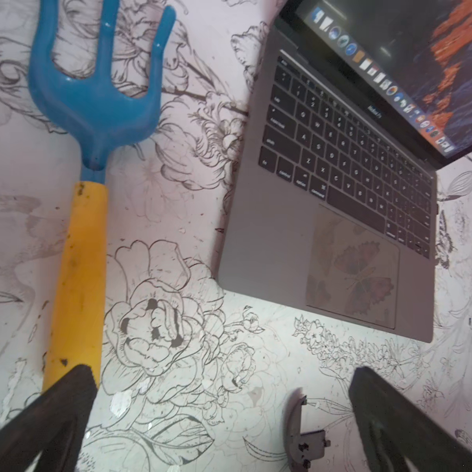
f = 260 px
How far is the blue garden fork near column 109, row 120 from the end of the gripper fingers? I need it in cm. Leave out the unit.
14.5
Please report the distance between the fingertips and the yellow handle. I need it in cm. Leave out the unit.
8.3
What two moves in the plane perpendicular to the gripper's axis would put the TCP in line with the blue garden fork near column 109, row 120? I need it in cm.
left 6.8, up 7.2
